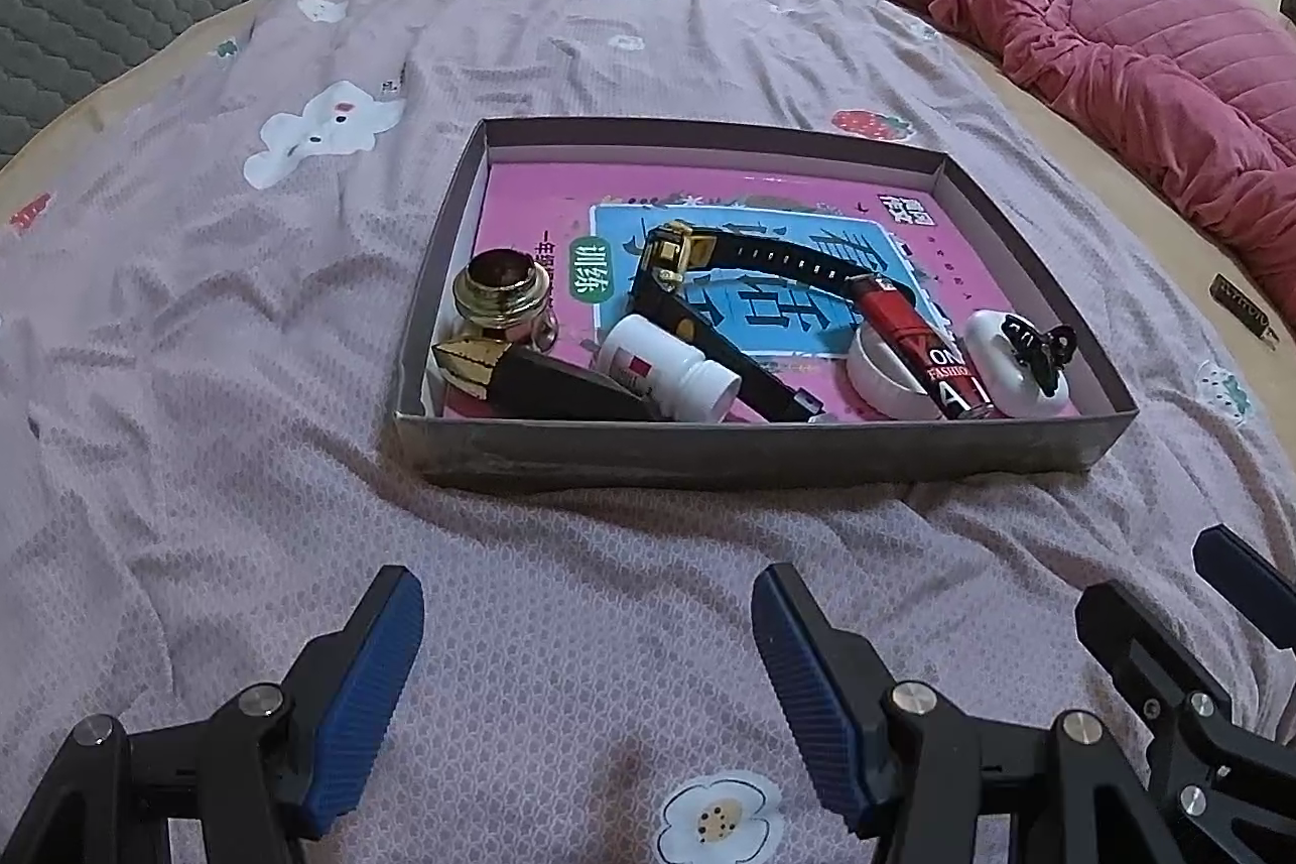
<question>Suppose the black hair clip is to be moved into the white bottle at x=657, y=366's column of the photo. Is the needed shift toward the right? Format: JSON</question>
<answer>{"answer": "no"}</answer>
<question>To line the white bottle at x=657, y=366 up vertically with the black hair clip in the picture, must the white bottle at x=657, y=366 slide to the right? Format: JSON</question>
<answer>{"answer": "yes"}</answer>
